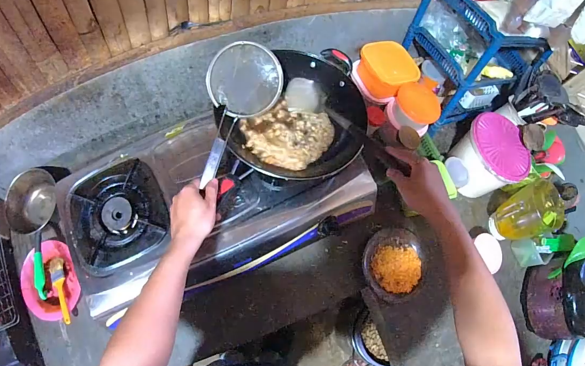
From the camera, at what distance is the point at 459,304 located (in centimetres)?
36.8

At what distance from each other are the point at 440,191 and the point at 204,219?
1.155 ft

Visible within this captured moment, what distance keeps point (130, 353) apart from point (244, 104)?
19.10 inches

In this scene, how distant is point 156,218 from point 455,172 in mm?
759

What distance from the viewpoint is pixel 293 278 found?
2.563 feet

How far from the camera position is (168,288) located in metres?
0.381

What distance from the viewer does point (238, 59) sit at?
0.605 metres

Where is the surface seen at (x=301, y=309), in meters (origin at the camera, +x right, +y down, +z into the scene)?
(0.026, 0.324, 0.807)

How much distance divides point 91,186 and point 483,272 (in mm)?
790

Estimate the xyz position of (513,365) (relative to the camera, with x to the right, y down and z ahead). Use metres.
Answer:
(0.277, 0.204, 0.287)

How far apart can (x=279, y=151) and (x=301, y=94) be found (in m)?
0.137

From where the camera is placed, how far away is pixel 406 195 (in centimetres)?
47.6

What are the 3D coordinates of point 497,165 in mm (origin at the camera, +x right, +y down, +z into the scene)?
(543, -69, 754)

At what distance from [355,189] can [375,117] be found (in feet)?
0.764

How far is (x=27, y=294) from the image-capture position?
0.610 metres

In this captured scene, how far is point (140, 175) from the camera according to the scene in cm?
68.5

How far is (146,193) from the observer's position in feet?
2.205

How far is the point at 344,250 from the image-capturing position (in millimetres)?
830
